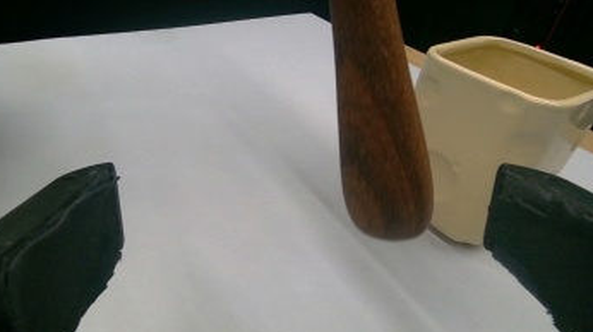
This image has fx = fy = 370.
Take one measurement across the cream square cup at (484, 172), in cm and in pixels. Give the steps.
Physical size ≈ 13.3 cm
Edge pixels: (459, 242), (530, 46)
Size in the image = sqrt((530 - 459)^2 + (242 - 46)^2) = 208 px
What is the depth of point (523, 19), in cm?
160.1
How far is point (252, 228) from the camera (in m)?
0.242
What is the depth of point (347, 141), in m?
0.127
